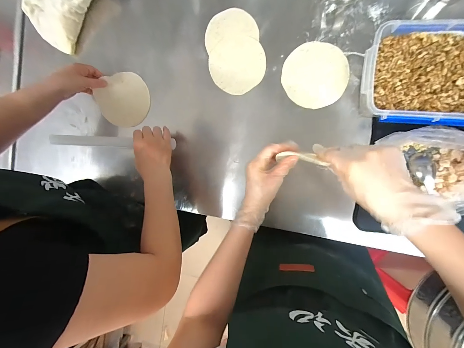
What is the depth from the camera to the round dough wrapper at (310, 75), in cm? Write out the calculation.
Edges: (281, 75), (349, 75)
Real size across the view ≈ 15.8 cm
Size in the image = 349 − 281 = 68 px
Focal length ≈ 220 px
Distance = focal length × real size ÷ size in the image = 220 × 15.8 ÷ 68 = 51.1 cm
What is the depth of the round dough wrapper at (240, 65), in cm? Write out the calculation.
Edges: (238, 35), (238, 95)
Real size across the view ≈ 14.6 cm
Size in the image = 95 − 35 = 60 px
Distance = focal length × real size ÷ size in the image = 220 × 14.6 ÷ 60 = 53.5 cm
